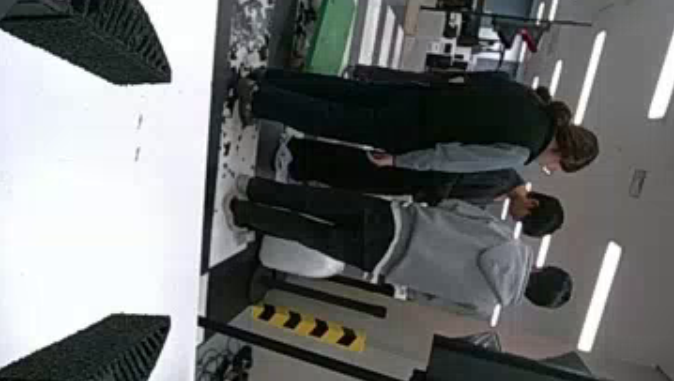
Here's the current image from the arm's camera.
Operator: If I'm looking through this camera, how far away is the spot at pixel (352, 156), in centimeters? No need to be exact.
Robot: 253 centimeters
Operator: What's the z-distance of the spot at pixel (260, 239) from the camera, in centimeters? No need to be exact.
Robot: 263 centimeters
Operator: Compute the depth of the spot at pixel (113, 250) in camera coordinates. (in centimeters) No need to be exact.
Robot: 45 centimeters
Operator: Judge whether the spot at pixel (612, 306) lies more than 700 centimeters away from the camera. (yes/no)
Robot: no
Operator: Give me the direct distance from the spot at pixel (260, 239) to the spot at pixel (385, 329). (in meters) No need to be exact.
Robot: 1.02 meters
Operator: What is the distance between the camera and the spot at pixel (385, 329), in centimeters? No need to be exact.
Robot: 267 centimeters
